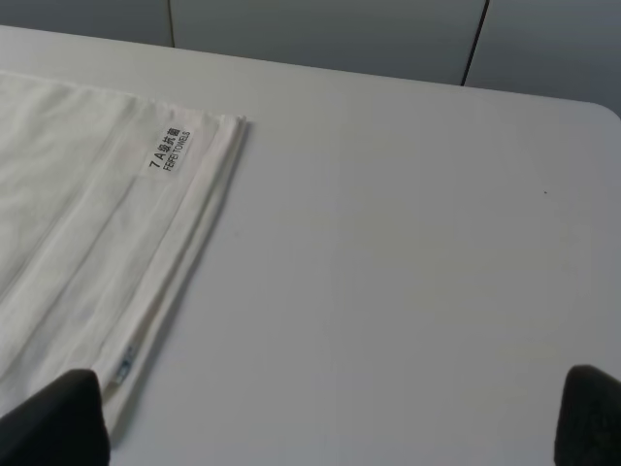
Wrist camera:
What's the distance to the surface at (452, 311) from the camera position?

44.6 centimeters

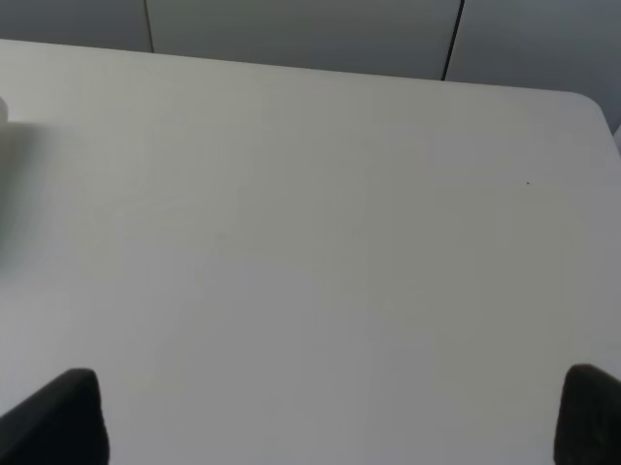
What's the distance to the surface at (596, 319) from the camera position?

45.0 centimeters

